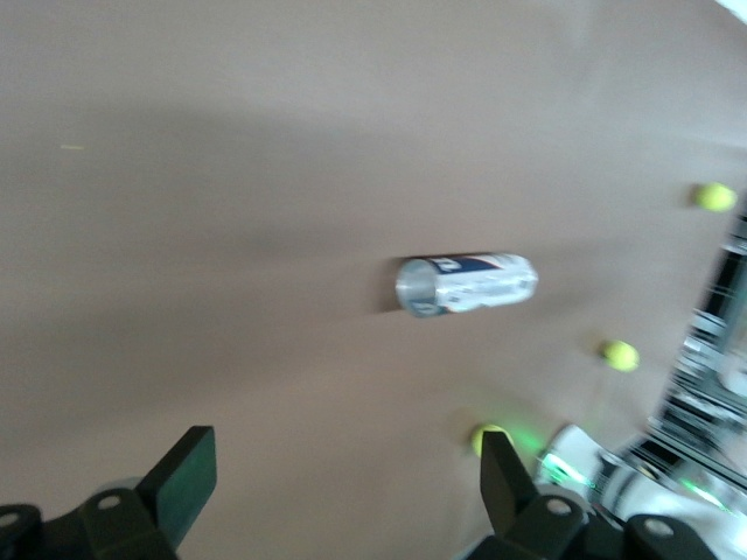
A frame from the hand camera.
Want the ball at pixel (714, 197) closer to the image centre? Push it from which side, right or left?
right

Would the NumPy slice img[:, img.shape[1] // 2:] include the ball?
yes

